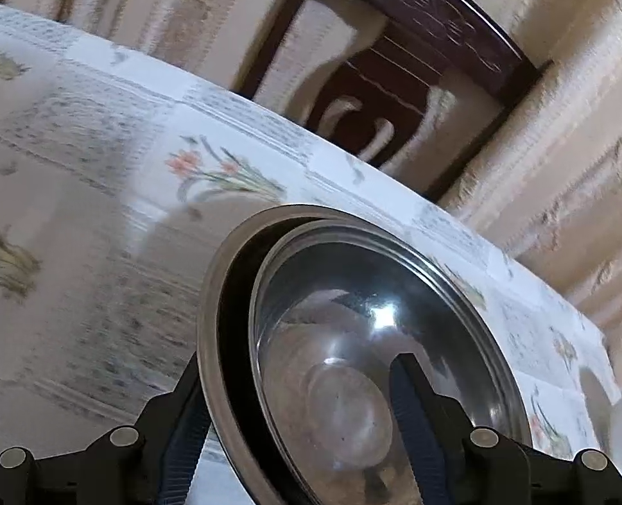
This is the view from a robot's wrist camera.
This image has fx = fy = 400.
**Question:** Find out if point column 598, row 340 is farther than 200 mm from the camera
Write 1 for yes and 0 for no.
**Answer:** 1

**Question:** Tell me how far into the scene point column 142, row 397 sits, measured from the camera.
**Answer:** 127 mm.

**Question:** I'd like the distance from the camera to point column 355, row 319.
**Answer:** 177 mm.

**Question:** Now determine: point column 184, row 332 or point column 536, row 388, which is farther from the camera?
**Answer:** Point column 536, row 388.

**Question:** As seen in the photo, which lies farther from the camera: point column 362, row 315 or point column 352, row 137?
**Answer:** Point column 352, row 137.

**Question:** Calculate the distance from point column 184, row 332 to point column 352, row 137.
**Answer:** 499 mm.

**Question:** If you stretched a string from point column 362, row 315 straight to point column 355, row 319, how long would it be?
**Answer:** 4 mm.

